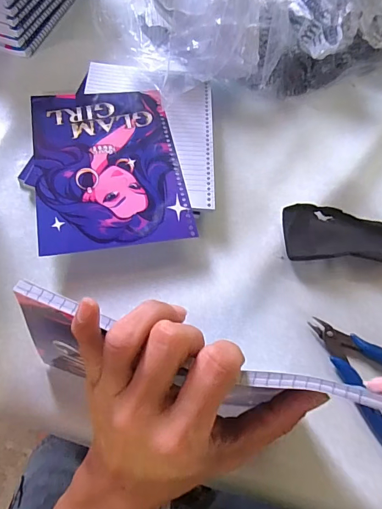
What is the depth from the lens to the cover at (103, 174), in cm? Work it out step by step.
Edges: (28, 176), (182, 176)
True size across the line of sight ~ 15.8 cm
Size in the image = 182 - 28 = 154 px
Focal length ~ 380 px
Depth = focal length * true size / size in the image = 380 * 15.8 / 154 = 39.0 cm
